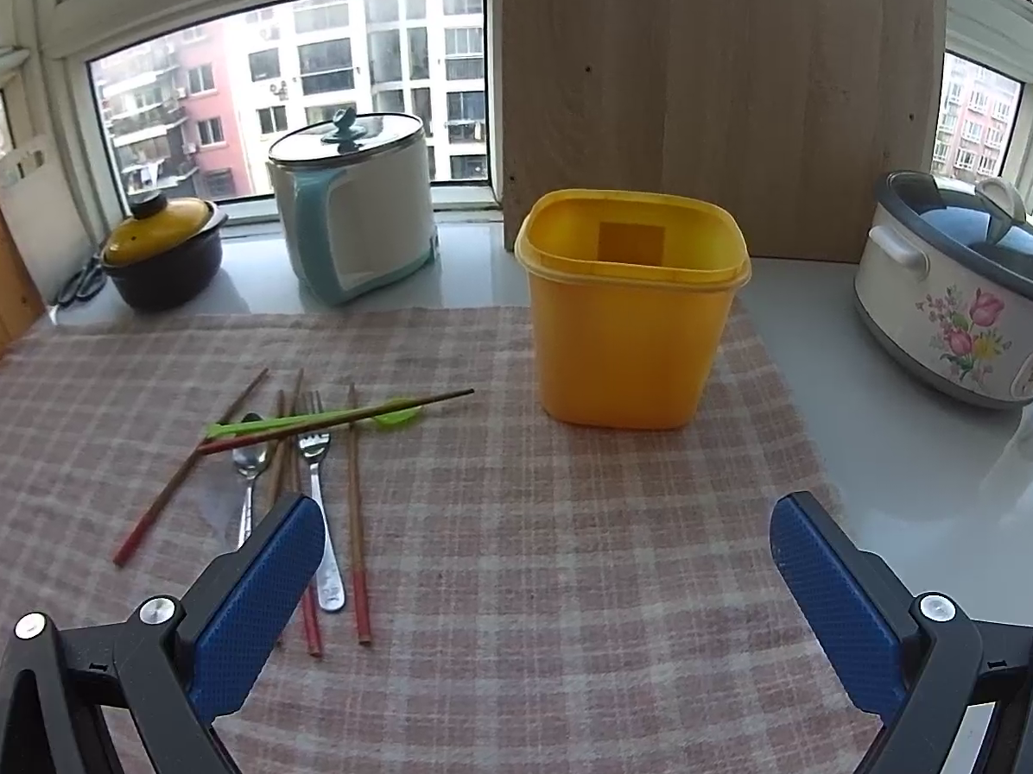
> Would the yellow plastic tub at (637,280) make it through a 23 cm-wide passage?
Yep.
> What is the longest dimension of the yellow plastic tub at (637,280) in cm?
Probably 17.0 cm.
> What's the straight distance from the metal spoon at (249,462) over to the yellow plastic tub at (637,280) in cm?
Around 30.0 cm, point to point.
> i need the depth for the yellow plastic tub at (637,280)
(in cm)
Close to 28.8 cm.
